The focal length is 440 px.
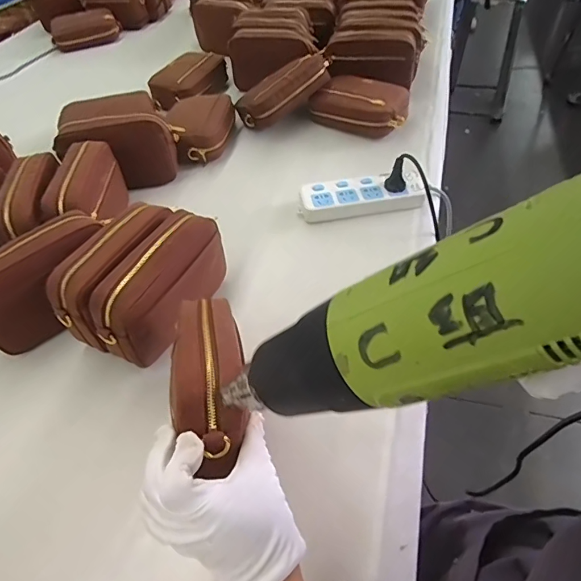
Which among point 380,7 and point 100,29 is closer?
point 380,7

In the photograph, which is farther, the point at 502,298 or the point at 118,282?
the point at 118,282

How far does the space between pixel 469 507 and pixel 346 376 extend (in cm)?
49.5

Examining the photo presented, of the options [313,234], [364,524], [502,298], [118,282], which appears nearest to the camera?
[502,298]

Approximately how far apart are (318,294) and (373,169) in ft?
1.14

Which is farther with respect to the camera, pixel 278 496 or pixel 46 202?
pixel 46 202

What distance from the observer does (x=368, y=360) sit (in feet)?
0.70

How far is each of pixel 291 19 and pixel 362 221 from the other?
562 millimetres

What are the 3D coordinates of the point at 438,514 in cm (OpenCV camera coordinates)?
(19.8, 30.2, 59.2)

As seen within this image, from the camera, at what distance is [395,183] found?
702 millimetres

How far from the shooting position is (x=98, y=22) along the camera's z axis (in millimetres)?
1225

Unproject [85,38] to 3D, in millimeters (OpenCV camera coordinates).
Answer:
(-580, -712, 1248)

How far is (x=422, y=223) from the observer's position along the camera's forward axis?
2.266 ft

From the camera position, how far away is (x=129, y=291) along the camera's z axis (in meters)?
0.49

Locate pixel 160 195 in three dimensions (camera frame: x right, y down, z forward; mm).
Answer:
(-230, -167, 776)

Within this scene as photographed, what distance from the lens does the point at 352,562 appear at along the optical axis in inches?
15.72

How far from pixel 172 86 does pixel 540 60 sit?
6.783 ft

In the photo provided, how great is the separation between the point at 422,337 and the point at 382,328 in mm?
20

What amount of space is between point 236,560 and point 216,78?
1.01m

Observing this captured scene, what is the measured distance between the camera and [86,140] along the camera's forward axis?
2.286 ft

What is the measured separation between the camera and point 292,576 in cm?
32.6

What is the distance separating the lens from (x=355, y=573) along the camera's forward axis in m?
0.40

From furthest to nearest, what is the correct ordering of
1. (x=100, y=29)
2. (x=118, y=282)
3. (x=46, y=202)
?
(x=100, y=29) → (x=46, y=202) → (x=118, y=282)
